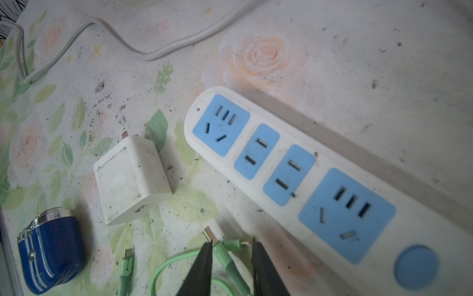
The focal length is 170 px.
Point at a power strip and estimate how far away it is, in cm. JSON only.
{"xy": [396, 250], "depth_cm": 8.0}
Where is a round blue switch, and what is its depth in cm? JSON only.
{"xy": [416, 266], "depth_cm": 7.7}
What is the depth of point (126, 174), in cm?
14.1
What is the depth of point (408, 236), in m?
0.079
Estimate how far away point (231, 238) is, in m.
0.135
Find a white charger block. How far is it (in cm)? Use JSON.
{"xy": [130, 176], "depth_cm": 13.9}
